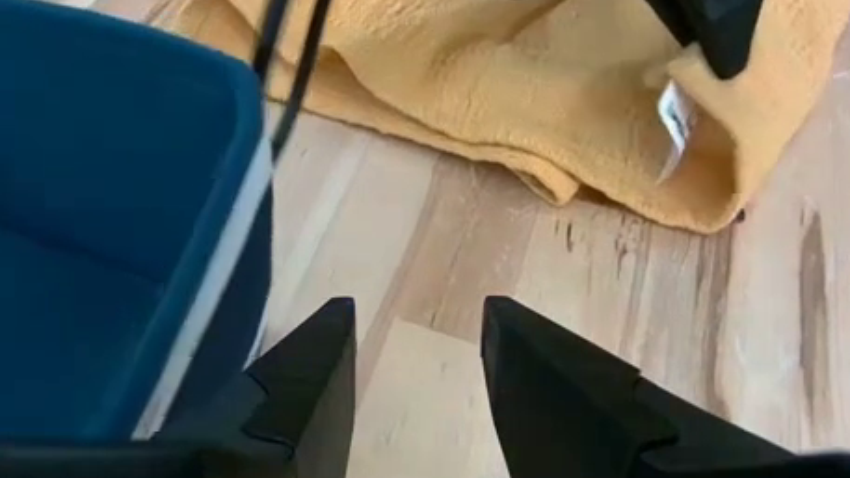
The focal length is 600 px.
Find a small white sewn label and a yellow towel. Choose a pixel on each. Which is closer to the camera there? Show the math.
Small white sewn label: at (674, 106), depth ≈ 25.7 cm
Yellow towel: at (517, 82), depth ≈ 31.5 cm
Comparison: 25.7 < 31.5
Closer to the camera: small white sewn label
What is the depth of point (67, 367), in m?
0.251
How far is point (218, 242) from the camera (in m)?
0.136
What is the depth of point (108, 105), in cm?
19.6
